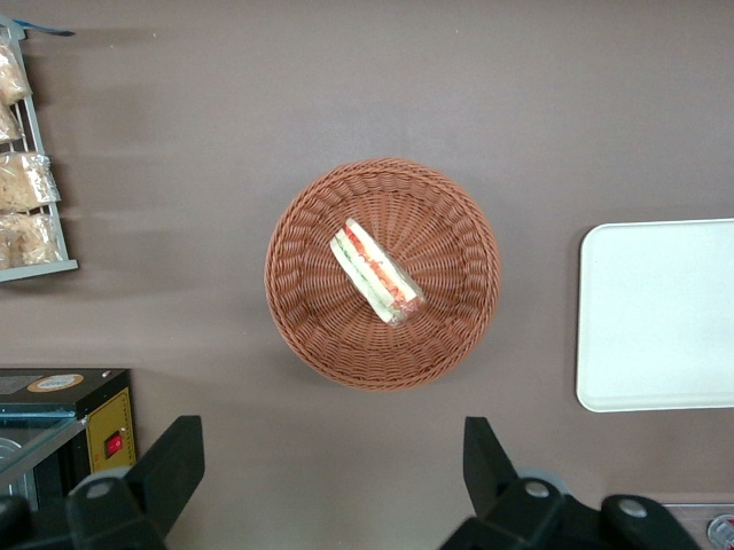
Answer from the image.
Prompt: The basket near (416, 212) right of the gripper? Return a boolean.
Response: true

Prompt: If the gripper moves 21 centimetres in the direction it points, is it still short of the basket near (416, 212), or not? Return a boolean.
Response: true

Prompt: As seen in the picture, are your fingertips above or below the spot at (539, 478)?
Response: above

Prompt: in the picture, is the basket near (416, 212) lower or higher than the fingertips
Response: higher

